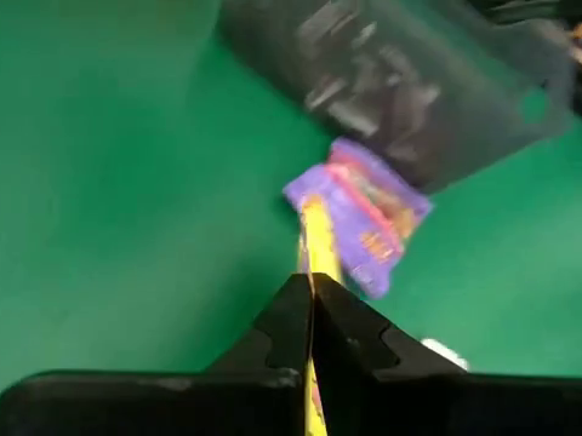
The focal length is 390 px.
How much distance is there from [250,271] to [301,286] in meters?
0.090

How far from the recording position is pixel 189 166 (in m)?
0.191

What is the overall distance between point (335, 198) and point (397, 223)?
4.1 cm

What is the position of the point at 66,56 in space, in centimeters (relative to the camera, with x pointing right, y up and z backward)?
(-11.3, 8.2, -18.8)

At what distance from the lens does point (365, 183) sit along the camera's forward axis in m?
0.223

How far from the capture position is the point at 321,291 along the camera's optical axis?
0.089m

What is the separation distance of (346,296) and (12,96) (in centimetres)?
17.4

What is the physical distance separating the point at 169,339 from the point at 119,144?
3.68 inches

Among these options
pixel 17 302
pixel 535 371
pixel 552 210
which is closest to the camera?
pixel 17 302

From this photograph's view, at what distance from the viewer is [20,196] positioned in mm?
148

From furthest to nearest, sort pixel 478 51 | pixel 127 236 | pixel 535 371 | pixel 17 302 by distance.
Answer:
pixel 478 51
pixel 535 371
pixel 127 236
pixel 17 302

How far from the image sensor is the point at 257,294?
17.7 cm

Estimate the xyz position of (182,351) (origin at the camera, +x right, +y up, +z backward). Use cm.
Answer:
(-4.3, -5.3, -15.1)

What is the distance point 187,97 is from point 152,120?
2.7 centimetres

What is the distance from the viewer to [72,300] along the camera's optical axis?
141 mm

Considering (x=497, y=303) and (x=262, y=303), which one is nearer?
(x=262, y=303)

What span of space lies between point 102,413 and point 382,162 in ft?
0.746

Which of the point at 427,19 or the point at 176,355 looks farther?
the point at 427,19

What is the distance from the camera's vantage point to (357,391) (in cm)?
6.4

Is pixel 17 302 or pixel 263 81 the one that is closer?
pixel 17 302

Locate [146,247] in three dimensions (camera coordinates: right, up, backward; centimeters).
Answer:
(-6.2, -1.3, -16.3)

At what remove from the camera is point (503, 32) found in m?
0.281

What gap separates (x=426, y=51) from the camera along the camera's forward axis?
7.29 inches
